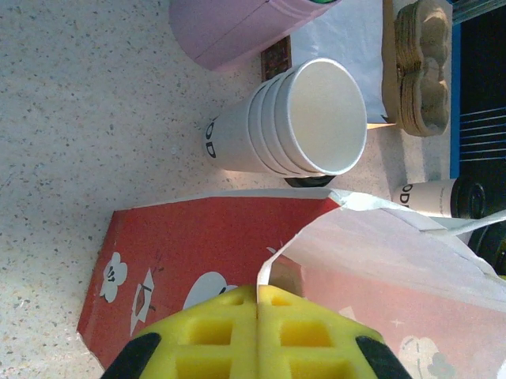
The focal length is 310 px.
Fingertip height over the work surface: 9.4 inches
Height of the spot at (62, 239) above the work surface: 0.0 inches
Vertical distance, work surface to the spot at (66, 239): 0.0 inches
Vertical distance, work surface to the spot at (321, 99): 5.3 inches
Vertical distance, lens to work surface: 12.4 inches
